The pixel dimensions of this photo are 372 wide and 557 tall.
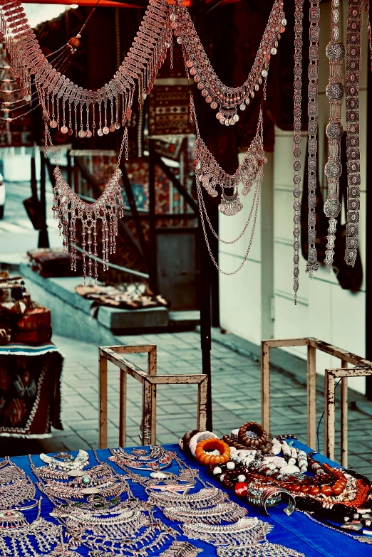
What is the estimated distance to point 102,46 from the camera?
25.2ft

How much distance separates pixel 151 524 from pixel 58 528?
12.8 inches

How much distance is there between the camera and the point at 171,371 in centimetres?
837

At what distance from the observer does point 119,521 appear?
321 centimetres

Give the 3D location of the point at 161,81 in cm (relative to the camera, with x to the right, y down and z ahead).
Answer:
(-20, -161, 735)

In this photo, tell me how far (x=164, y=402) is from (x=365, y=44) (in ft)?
10.7

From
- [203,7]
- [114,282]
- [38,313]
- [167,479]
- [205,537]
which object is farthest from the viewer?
[114,282]

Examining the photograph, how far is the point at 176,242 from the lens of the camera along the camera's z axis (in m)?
11.0

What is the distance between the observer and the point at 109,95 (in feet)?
14.2

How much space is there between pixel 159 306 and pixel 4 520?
7.08 metres

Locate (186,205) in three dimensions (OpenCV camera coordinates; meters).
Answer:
(0.00, -0.90, 11.12)

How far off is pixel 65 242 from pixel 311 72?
146 centimetres

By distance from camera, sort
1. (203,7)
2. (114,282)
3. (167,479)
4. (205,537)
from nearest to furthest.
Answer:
(205,537) < (167,479) < (203,7) < (114,282)

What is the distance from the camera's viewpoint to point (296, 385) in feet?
26.1

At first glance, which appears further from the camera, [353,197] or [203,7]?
[203,7]

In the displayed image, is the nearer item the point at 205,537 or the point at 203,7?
the point at 205,537

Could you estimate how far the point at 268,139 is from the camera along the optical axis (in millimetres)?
7973

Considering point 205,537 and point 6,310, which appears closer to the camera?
point 205,537

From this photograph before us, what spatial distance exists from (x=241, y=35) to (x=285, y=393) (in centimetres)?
301

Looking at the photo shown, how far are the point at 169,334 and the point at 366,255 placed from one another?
353cm

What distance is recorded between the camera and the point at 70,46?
4766 mm

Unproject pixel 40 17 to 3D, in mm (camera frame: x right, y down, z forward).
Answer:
(-901, -1617, 5582)

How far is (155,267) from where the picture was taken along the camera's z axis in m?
10.4
